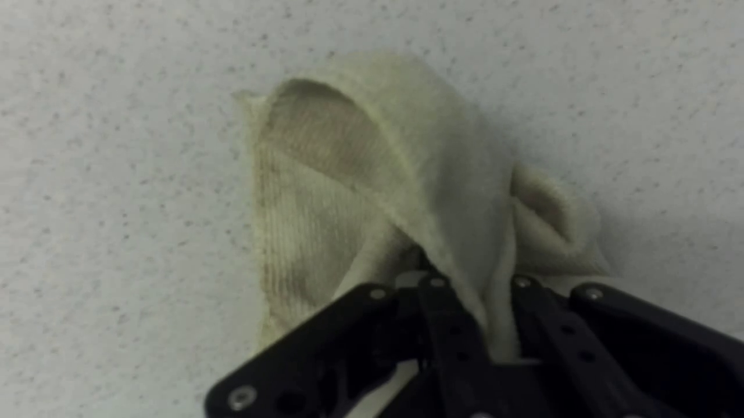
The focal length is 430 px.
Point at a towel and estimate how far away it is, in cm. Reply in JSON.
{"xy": [388, 176], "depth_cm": 14.6}
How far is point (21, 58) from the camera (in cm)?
14.8
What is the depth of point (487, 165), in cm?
14.4
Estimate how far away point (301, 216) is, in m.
0.165
